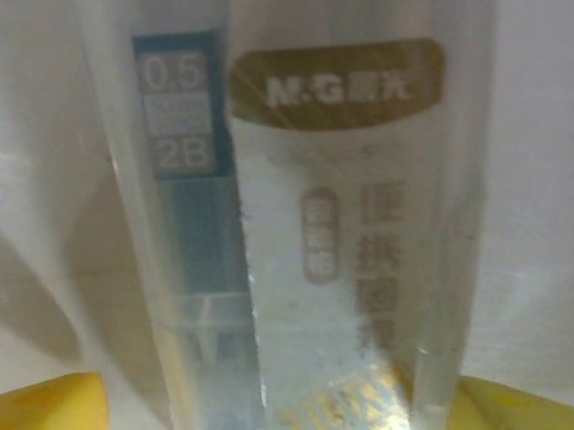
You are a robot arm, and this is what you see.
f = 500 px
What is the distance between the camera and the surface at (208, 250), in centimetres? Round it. Somewhere near 6 centimetres.
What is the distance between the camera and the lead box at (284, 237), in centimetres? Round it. Somewhere near 6 centimetres.
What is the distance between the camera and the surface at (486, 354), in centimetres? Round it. Somewhere near 9 centimetres.
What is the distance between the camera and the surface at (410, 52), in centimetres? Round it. Somewhere near 5 centimetres.
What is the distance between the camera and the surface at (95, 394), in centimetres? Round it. Somewhere near 9 centimetres.
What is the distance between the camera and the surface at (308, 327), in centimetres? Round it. Somewhere near 7 centimetres.
